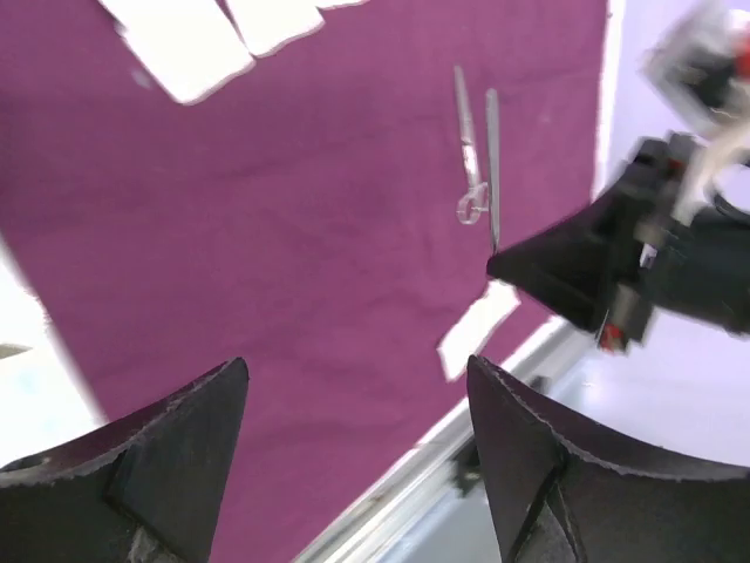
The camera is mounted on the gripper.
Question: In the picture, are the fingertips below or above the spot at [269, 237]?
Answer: below

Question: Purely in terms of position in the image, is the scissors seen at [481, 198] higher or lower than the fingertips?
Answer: higher

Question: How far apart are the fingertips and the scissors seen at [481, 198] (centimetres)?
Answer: about 31.7 centimeters

